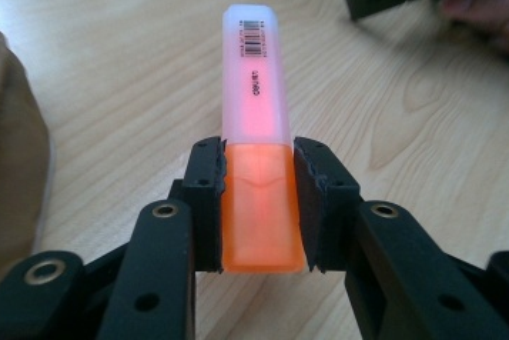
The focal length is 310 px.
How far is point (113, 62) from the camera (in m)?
0.184
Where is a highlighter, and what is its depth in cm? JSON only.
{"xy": [260, 207], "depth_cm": 8.4}
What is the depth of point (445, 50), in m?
0.230
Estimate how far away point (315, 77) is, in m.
0.196
